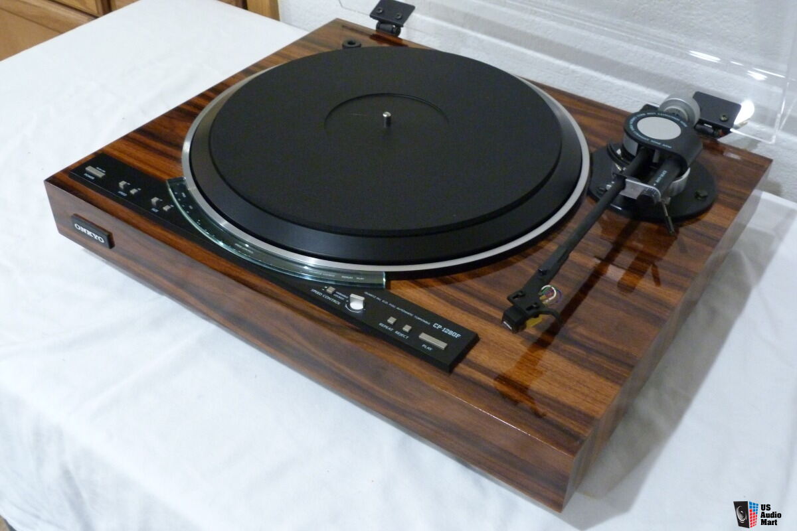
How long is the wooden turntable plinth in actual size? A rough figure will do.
455 millimetres

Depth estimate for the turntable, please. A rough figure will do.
944 millimetres

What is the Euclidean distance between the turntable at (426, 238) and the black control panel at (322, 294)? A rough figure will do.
89 millimetres

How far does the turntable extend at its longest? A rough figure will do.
506 millimetres

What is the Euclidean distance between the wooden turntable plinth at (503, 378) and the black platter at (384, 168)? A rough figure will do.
218 millimetres

